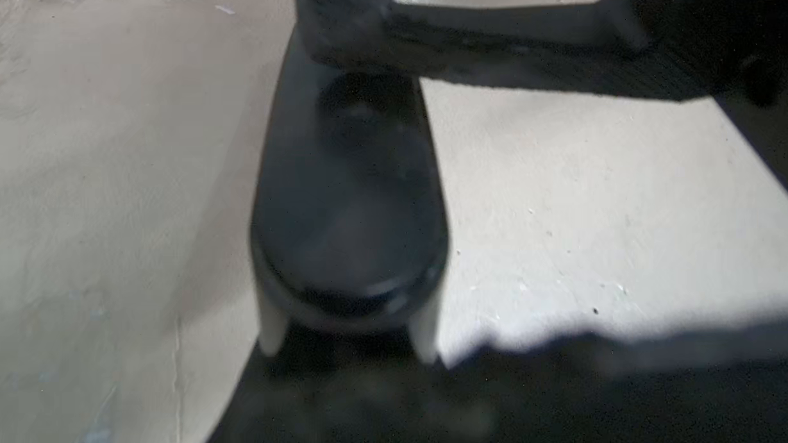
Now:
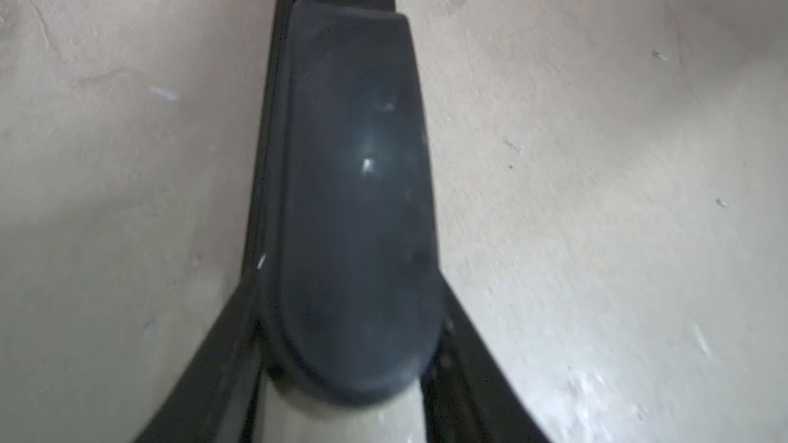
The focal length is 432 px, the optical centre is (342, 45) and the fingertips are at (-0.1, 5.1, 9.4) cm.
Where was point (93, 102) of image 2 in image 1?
[180, 12]
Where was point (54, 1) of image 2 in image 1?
out of view
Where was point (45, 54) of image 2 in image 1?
out of view
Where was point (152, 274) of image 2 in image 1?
[222, 113]
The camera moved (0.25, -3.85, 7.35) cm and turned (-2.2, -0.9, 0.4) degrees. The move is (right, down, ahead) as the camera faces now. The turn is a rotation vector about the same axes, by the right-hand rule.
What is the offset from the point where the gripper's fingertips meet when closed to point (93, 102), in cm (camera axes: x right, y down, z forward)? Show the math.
Same point in image 1: (180, 12)
Lens distortion: small
Corrected for the turn = (180, 12) rotated by (2.2, 0.9, -0.4) degrees = (187, -3)
Parallax in y = -3 - 102 = -105 px
Pixels from centre = -3 - 45 = -48 px
Depth = (focal length × move down - pixels from centre × move ahead) / parallax = (432 × (-3.85) - (-48) × 7.35) / (-105) = (-1663.2 - (-352.8)) / (-105) = -1310.4 / (-105) = 12.5 cm
Right of the camera = (x - centre x) × depth / focal length = (93 - 342) × 12.5 / 432 = -7.2 cm
Down from the camera = (y - centre y) × depth / focal length = (102 - 45) × 12.5 / 432 = 1.6 cm
Offset = (right, down, depth) - fingertips = (-7.2, 1.6, 12.5) - (-0.1, 5.1, 9.4) = (-7.1, -3.5, 3.1) cm
If I closed now, would that point be between the fingertips? no
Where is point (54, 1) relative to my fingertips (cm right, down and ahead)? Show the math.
Same point in image 1: out of view, so can't triangulate
Depth by eye ≈ 14.3 cm
Right of the camera = (x - centre x) × depth / focal length = (54 - 342) × 14.3 / 432 = -9.5 cm
Down from the camera = (y - centre y) × depth / focal length = (1 - 45) × 14.3 / 432 = -1.5 cm
Offset = (right, down, depth) - fingertips = (-9.5, -1.5, 14.3) - (-0.1, 5.1, 9.4) = (-9.4, -6.6, 4.9) cm
If I closed now, would that point be between the fingertips? no
